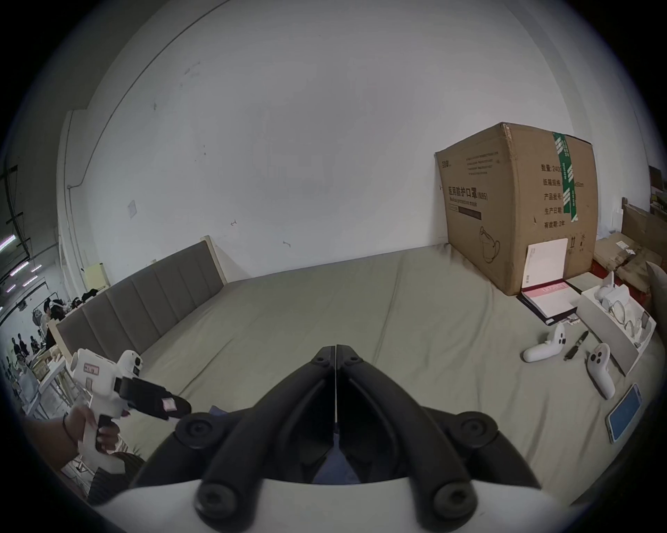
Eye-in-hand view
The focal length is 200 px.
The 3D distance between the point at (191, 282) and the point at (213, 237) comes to 38.5 cm.
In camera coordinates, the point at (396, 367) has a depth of 37.2 cm.
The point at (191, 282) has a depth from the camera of 102.6 cm.
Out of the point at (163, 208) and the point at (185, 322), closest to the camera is the point at (185, 322).
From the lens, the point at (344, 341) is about 49.2 cm away.
